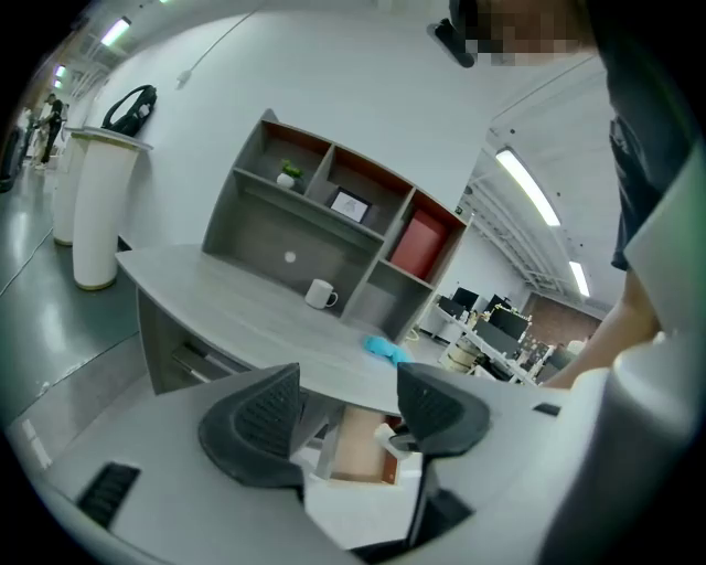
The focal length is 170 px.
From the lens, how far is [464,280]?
11.419 ft

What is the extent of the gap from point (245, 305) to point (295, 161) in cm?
59.4

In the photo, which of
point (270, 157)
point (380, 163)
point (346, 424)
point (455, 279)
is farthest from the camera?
point (455, 279)

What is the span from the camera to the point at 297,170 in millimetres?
509

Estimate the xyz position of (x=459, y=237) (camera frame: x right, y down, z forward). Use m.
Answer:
(0.420, -0.171, 0.572)

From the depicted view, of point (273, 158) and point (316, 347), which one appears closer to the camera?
point (316, 347)

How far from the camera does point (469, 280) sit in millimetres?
3480

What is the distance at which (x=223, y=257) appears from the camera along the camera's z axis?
0.591 meters

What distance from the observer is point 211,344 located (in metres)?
0.251

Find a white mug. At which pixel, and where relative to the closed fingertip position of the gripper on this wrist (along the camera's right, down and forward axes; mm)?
(321, 294), offset (-123, -5, 509)

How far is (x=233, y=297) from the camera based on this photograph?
16.17 inches

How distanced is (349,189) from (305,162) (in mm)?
219

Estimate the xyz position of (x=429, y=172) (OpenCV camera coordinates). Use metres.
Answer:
(0.345, -0.484, 0.620)

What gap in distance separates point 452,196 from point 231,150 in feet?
3.498

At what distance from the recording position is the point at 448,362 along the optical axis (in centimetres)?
240.8

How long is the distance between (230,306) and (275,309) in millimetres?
135

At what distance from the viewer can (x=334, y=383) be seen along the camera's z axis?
1.064ft

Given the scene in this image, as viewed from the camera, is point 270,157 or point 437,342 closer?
point 270,157
